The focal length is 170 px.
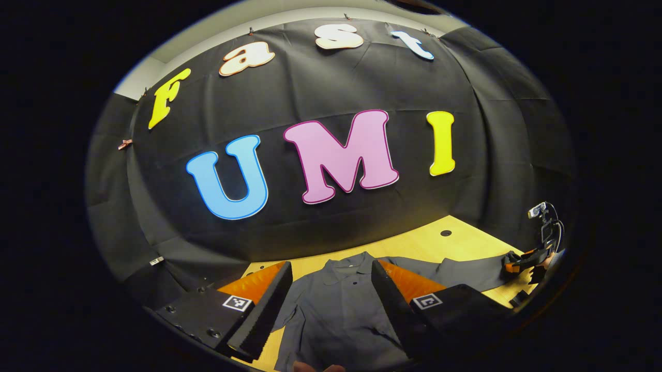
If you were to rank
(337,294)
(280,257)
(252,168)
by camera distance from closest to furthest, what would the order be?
(337,294), (252,168), (280,257)

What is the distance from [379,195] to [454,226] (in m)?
0.459

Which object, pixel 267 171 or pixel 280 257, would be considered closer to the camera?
pixel 267 171

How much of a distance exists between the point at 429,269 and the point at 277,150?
0.701 metres

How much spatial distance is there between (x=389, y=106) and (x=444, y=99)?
1.021ft

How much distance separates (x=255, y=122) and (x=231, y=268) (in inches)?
32.49

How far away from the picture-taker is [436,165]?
1.925 feet

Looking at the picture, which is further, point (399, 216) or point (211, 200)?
point (399, 216)

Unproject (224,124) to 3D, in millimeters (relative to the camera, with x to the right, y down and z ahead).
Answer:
(-390, -276, 474)

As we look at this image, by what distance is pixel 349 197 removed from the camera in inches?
23.94

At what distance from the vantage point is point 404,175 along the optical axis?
595mm

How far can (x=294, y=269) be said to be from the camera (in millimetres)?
640

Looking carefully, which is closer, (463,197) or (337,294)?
(337,294)

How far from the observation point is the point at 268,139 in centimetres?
51.4

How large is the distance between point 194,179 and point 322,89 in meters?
0.625

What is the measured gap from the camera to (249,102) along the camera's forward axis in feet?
1.530

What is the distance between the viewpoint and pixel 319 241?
69.0 cm

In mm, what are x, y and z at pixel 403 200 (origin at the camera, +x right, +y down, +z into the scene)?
(304, 47, 637)

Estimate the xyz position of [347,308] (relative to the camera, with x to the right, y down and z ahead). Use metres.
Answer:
(0.052, 0.396, 0.370)

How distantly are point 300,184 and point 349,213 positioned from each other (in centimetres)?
22.7

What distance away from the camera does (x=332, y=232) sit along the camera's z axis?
670mm

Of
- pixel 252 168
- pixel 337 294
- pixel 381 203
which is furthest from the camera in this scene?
pixel 381 203

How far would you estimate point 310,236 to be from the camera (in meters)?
0.674
